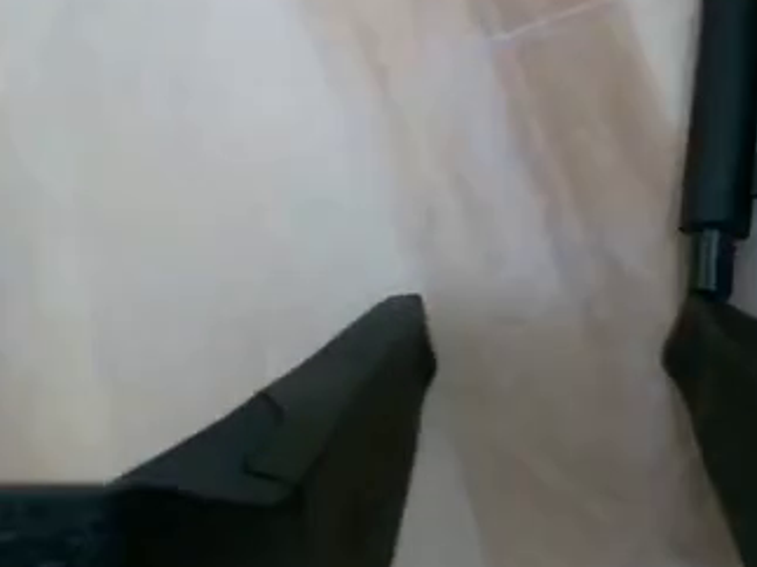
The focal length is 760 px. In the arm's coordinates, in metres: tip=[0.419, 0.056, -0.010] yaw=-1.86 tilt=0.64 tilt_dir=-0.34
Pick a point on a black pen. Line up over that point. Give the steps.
Black pen: pixel (734, 59)
Going straight down, the gripper lands at: (559, 331)
Error right in the picture ~ 0.024 m
Error up in the picture ~ 0.036 m
Picture right, in the arm's axes = (cos(yaw), sin(yaw)) = (cos(-1.86), sin(-1.86)) = (-0.285, -0.958)
Picture up, in the arm's axes = (-sin(yaw), cos(yaw)) = (0.958, -0.285)
Move = error right * picture right + error up * picture up = 0.024 * (-0.285, -0.958) + 0.036 * (0.958, -0.285) = (0.028, -0.033) m
Goal = tip + move = (0.419, 0.056) + (0.028, -0.033) = (0.447, 0.023) m
Distance to move = sqrt(0.028**2 + (-0.033)**2) = 0.043 m
Lined up to begin with (within 0.02 m)? 0.043 >= 0.02, so no
